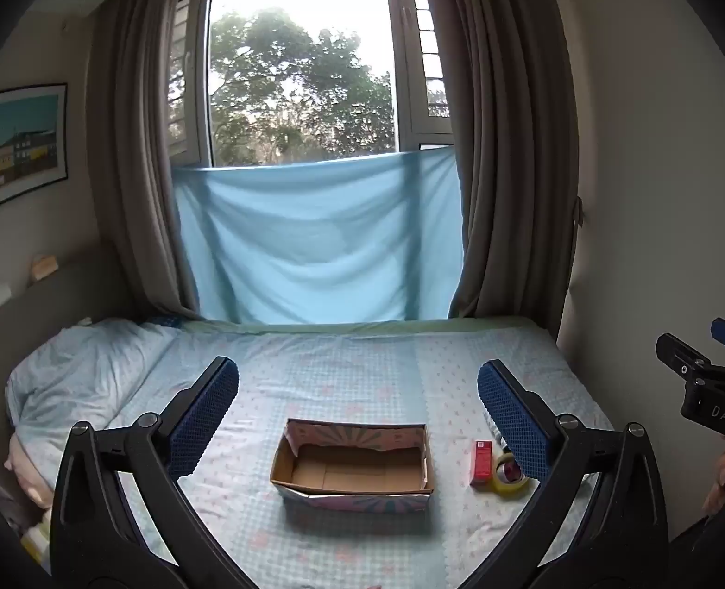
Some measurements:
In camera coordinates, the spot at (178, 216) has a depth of 1.06 meters.
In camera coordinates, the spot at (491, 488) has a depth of 0.47 meters.
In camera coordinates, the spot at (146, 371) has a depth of 0.80 meters.
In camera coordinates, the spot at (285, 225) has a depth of 1.14 meters.
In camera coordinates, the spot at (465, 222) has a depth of 0.95 meters.
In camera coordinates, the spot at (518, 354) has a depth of 0.84 meters.
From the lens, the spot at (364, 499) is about 0.44 meters away.
